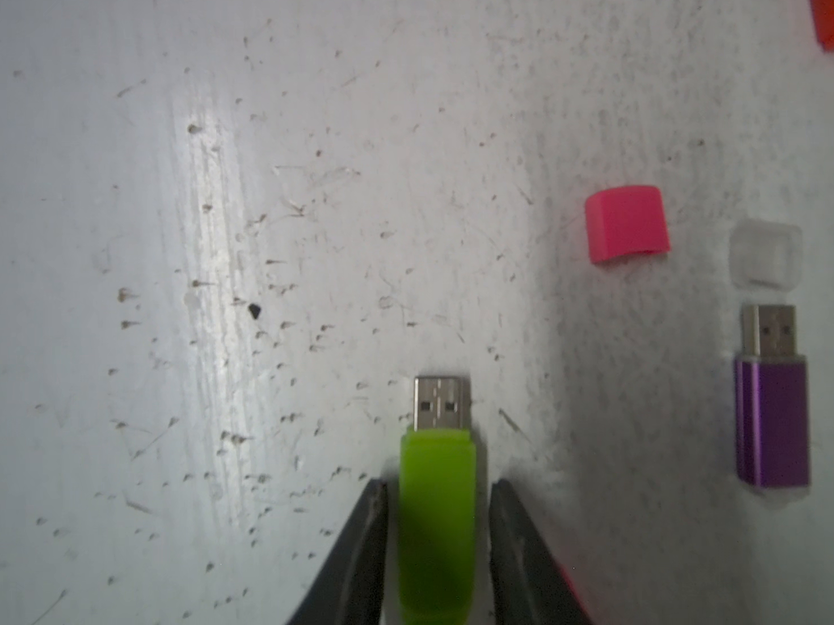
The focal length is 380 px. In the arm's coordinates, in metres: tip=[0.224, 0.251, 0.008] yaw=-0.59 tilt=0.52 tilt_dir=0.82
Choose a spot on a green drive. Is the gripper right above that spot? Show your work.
Green drive: at (438, 477)
Spot straight below the gripper: (441, 502)
Gap right in the picture ≈ -0.001 m
Gap up in the picture ≈ 0.008 m
Picture right, in the arm's axes = (cos(yaw), sin(yaw)) = (cos(-0.59), sin(-0.59)) = (0.831, -0.556)
Picture up, in the arm's axes = (-sin(yaw), cos(yaw)) = (0.556, 0.831)
Move = gap right × picture right + gap up × picture up = -0.001 × (0.831, -0.556) + 0.008 × (0.556, 0.831) = (0.004, 0.007) m
Goal = tip + move = (0.224, 0.251) + (0.004, 0.007) = (0.228, 0.258) m
Length of the move = √(0.004² + 0.007²) = 0.008 m
Lined up (within 0.02 m)? 0.008 < 0.02, so yes
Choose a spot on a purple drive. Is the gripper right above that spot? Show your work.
Purple drive: at (772, 418)
Spot straight below the gripper: (441, 502)
Gap right in the picture ≈ 0.087 m
Gap up in the picture ≈ 0.019 m
Picture right, in the arm's axes = (cos(yaw), sin(yaw)) = (cos(-0.59), sin(-0.59)) = (0.831, -0.556)
Picture up, in the arm's axes = (-sin(yaw), cos(yaw)) = (0.556, 0.831)
Move = gap right × picture right + gap up × picture up = 0.087 × (0.831, -0.556) + 0.019 × (0.556, 0.831) = (0.083, -0.033) m
Goal = tip + move = (0.224, 0.251) + (0.083, -0.033) = (0.307, 0.218) m
Length of the move = √(0.083² + (-0.033)²) = 0.089 m
Lined up (within 0.02 m)? 0.089 ≥ 0.02, so no
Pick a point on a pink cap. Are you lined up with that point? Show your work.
Pink cap: at (627, 223)
Spot straight below the gripper: (441, 502)
Gap right in the picture ≈ 0.048 m
Gap up in the picture ≈ 0.066 m
Picture right, in the arm's axes = (cos(yaw), sin(yaw)) = (cos(-0.59), sin(-0.59)) = (0.831, -0.556)
Picture up, in the arm's axes = (-sin(yaw), cos(yaw)) = (0.556, 0.831)
Move = gap right × picture right + gap up × picture up = 0.048 × (0.831, -0.556) + 0.066 × (0.556, 0.831) = (0.077, 0.028) m
Goal = tip + move = (0.224, 0.251) + (0.077, 0.028) = (0.301, 0.279) m
Length of the move = √(0.077² + 0.028²) = 0.082 m
Lined up (within 0.02 m)? 0.082 ≥ 0.02, so no
